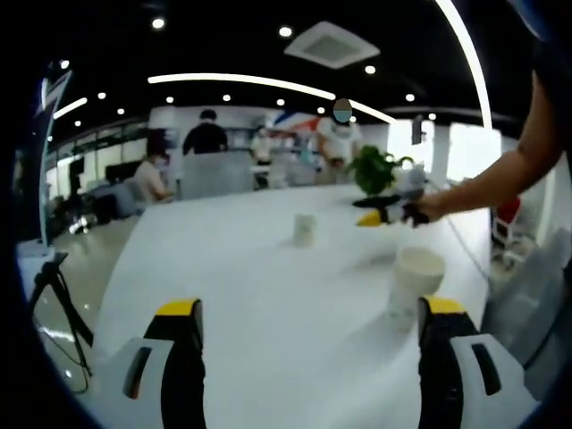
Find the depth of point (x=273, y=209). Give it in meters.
0.790

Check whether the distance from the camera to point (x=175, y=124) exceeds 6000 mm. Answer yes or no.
no

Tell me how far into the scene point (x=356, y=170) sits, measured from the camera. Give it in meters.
0.889

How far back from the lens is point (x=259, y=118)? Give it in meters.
4.749

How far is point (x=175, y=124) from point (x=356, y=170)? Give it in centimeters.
491.2

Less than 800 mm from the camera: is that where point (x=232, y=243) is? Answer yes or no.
yes

